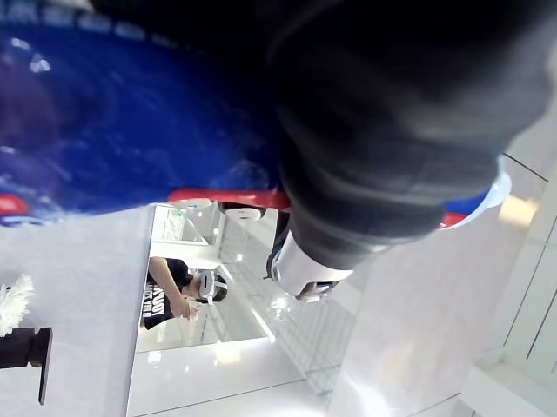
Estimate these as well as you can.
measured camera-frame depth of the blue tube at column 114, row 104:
6.0 cm
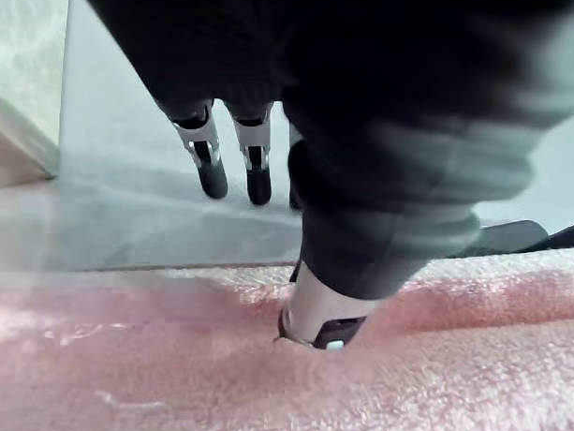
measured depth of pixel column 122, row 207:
15.2 cm
